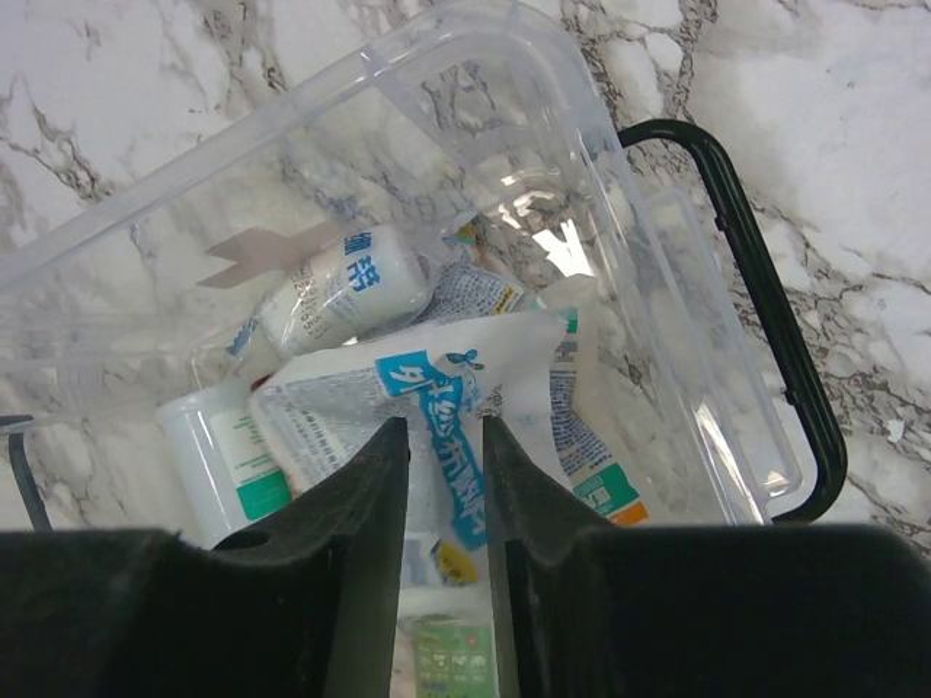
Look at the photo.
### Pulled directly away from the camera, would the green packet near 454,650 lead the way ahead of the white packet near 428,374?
yes

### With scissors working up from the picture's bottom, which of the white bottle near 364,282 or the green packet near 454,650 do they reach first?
the green packet

